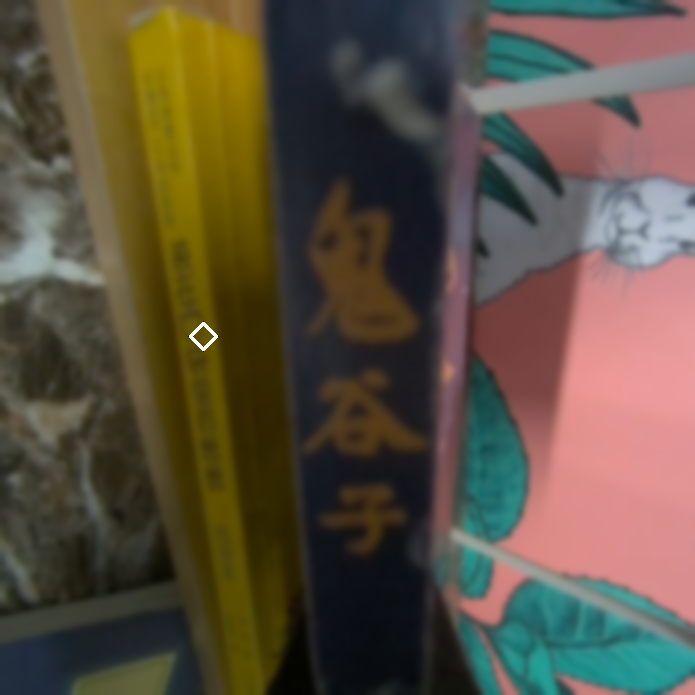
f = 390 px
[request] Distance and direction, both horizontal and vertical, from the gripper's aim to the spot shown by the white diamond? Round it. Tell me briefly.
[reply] Translate 4 cm left and 5 cm up.
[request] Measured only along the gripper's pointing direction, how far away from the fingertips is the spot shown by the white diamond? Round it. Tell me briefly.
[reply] 2 cm forward.
